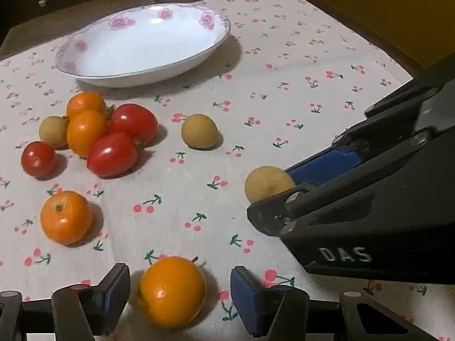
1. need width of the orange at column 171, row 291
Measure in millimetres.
32
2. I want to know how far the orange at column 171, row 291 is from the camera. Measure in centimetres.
13.7
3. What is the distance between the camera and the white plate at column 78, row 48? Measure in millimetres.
335
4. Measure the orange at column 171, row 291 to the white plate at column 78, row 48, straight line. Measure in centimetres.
31.3
